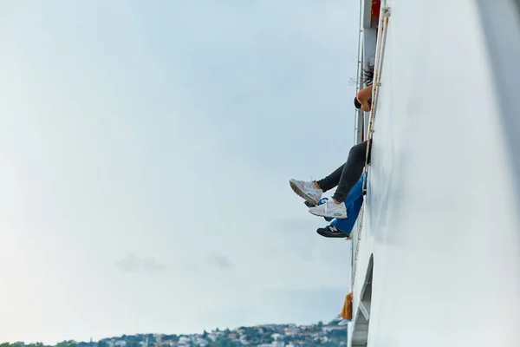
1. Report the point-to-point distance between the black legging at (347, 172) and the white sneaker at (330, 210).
approx. 0.28 metres
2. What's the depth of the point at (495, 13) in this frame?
approx. 2.60 metres
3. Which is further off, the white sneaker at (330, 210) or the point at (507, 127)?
the white sneaker at (330, 210)
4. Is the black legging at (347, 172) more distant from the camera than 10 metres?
no
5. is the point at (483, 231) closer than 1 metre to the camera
no
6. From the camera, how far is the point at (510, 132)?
approx. 2.47 metres
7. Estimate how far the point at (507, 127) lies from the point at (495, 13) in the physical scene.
approx. 0.43 metres
